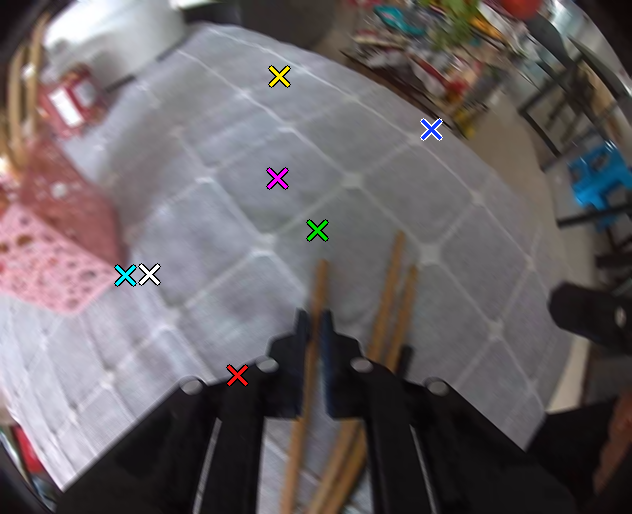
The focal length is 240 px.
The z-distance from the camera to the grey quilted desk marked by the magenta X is 0.153 m.
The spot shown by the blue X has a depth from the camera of 0.179 m.
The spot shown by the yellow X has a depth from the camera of 0.193 m.
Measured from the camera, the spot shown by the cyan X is 0.125 m away.
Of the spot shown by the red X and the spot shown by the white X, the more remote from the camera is the spot shown by the white X.
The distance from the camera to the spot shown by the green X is 0.143 m.
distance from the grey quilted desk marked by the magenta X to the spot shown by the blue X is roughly 0.148 m
